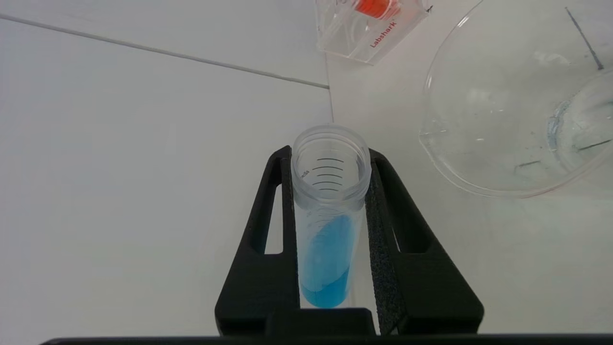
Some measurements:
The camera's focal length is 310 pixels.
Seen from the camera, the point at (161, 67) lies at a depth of 33.5 centimeters.
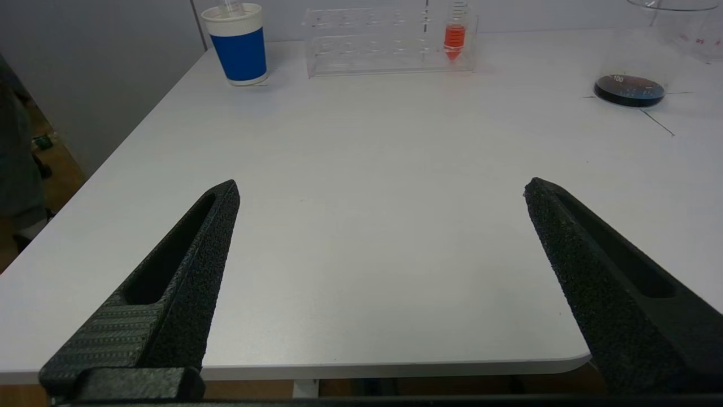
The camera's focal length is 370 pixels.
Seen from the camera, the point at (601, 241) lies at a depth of 9.3 centimeters.
